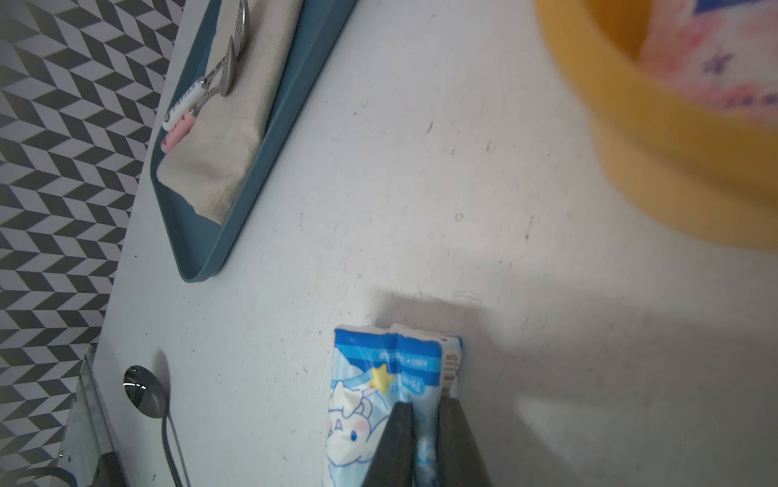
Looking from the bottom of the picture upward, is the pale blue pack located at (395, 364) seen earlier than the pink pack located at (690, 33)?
yes
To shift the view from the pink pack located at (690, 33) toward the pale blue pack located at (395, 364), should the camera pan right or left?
left
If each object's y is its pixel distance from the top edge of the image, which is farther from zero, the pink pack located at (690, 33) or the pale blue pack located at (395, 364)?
the pale blue pack
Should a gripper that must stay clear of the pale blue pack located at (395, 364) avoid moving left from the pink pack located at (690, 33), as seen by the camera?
yes
